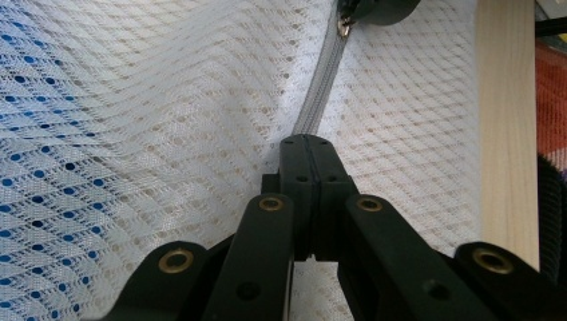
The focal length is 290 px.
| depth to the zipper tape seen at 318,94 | 11.3 centimeters |
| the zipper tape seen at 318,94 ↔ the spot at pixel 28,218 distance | 10.6 centimeters |
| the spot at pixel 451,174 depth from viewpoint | 12.3 centimeters |
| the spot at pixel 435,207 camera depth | 11.7 centimeters |
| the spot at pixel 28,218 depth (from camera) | 9.0 centimeters |
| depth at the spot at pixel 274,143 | 10.6 centimeters |
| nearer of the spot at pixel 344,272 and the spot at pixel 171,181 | the spot at pixel 344,272 |
